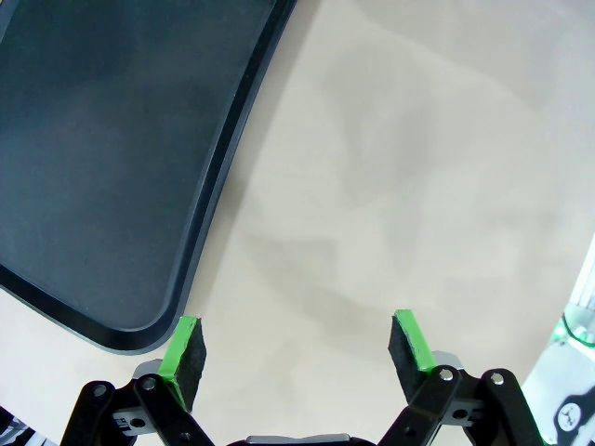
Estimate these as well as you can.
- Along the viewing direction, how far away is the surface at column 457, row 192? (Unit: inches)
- 8.2 in
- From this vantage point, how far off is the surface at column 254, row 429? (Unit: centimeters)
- 24.3 cm
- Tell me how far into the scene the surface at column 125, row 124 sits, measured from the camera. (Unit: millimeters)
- 196 mm
